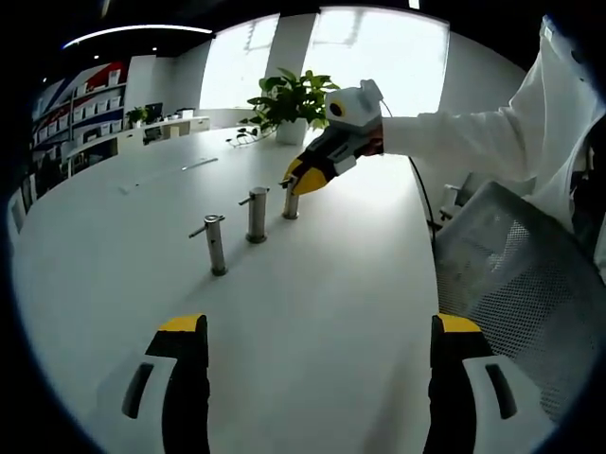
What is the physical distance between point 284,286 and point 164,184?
353 millimetres

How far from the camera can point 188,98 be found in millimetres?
2962

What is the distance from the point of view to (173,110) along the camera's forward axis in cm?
324.9

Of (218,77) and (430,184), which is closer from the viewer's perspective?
(430,184)

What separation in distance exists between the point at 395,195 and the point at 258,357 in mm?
489

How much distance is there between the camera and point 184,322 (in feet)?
0.263

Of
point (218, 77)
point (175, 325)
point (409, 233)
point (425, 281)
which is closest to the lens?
point (175, 325)

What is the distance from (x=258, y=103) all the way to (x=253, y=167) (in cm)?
40.9

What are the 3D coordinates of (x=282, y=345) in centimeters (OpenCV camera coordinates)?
(-2.6, 9.1, 13.9)

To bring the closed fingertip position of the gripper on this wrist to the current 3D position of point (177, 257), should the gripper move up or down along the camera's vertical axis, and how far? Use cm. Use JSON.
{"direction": "up", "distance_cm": 2.9}

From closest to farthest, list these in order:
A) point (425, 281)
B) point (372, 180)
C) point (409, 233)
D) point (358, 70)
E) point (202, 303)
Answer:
point (202, 303) < point (425, 281) < point (409, 233) < point (372, 180) < point (358, 70)

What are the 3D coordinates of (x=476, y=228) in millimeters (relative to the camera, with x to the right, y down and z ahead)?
(253, -5, 238)

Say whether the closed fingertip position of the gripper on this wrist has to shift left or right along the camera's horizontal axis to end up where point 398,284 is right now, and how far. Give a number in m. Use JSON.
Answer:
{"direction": "right", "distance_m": 0.097}

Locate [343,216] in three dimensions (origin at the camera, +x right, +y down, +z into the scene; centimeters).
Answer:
(4.9, -2.6, 34.0)

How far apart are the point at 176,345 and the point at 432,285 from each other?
0.274 meters

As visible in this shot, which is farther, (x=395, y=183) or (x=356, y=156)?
(x=395, y=183)

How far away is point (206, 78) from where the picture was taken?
8.572 ft

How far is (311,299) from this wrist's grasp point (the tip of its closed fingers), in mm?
71

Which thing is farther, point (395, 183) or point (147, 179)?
point (395, 183)

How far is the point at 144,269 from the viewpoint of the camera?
0.160m

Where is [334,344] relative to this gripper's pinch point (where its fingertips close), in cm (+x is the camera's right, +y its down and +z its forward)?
(1.3, 3.6, 3.2)

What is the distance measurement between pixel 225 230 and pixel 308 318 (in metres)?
0.160

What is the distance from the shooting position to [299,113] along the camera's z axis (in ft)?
2.302

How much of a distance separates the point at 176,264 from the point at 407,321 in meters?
0.254

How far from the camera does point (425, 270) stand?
0.252 meters

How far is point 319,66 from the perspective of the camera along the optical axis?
6.230ft

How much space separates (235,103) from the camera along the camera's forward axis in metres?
2.669
